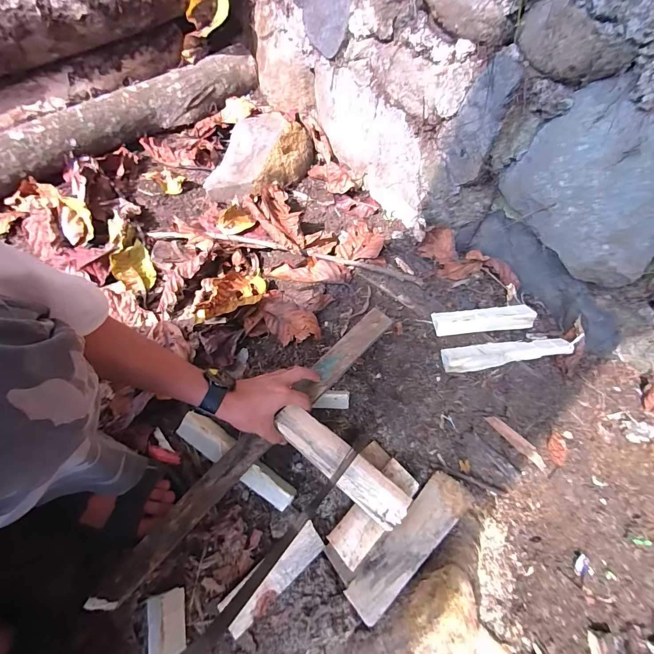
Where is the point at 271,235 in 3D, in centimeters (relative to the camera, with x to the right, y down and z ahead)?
(-11.8, -19.4, 70.9)

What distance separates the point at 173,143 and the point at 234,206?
15.77 inches

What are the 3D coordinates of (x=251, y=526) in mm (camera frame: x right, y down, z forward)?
(-110, 293, 488)

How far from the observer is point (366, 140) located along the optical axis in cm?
81.0

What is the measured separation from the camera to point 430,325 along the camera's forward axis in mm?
665

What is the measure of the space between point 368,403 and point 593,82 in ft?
1.944

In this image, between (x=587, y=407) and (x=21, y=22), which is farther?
(x=21, y=22)

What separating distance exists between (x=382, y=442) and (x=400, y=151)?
2.012ft

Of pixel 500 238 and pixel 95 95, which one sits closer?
pixel 500 238

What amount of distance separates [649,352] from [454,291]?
327 mm

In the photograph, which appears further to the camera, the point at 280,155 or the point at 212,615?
the point at 280,155

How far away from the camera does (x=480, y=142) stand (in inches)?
23.10

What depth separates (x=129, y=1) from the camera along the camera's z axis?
799 mm

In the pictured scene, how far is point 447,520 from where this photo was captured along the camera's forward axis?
0.470m

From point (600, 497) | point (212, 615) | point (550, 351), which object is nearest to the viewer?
point (212, 615)

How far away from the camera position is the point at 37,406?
172mm

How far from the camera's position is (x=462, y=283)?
0.704m

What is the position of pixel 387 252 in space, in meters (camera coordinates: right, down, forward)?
(0.138, -0.171, 0.760)

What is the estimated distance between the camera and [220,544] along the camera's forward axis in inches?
18.93

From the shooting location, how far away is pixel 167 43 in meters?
0.922

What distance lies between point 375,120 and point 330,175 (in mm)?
152

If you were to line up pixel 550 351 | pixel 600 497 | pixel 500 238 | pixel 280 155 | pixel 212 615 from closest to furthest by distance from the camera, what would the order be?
pixel 212 615, pixel 600 497, pixel 550 351, pixel 500 238, pixel 280 155

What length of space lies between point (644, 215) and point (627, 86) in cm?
17.5
